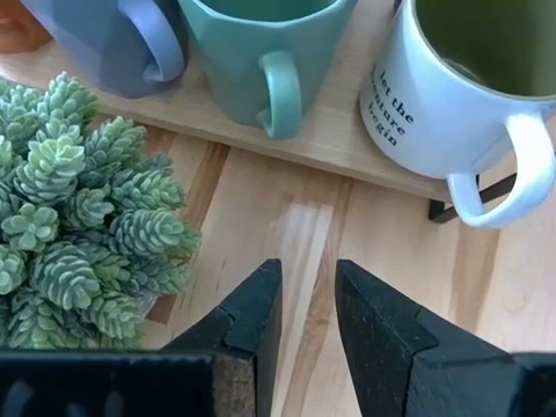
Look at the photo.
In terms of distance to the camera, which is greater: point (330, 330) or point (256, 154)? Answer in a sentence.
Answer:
Point (256, 154) is the farther one.
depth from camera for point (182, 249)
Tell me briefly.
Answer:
Depth: 17.8 centimeters.
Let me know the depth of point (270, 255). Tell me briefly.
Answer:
Close to 26.4 centimeters.
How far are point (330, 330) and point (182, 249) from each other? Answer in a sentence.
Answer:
It comes to 12.4 centimeters.
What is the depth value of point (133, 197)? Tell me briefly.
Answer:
Looks like 16.7 centimeters.
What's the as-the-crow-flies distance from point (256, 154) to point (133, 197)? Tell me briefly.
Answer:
approx 13.5 centimeters
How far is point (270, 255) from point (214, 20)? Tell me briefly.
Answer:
Roughly 15.7 centimeters in a straight line.
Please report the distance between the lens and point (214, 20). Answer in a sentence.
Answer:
It's roughly 15.4 centimeters from the lens.
